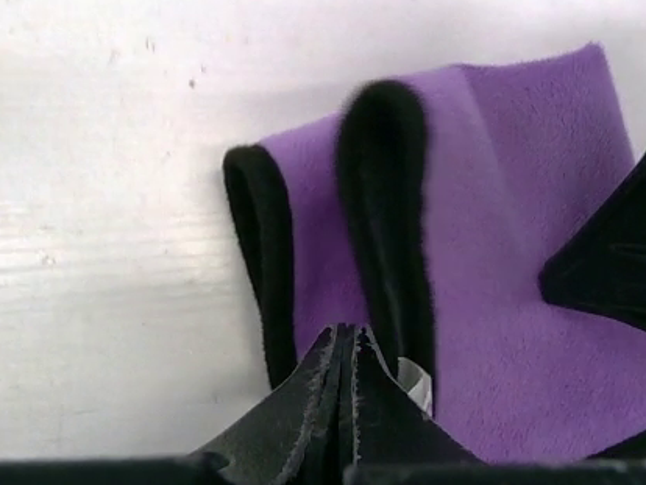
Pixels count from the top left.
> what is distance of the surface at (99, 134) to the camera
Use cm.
19.8 cm
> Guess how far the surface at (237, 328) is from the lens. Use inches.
7.8 in
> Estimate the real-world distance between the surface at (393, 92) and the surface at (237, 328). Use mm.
89 mm
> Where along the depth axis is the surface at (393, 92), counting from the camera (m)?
0.185 m
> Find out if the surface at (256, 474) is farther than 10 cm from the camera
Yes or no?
no
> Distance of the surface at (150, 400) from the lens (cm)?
18.9 cm
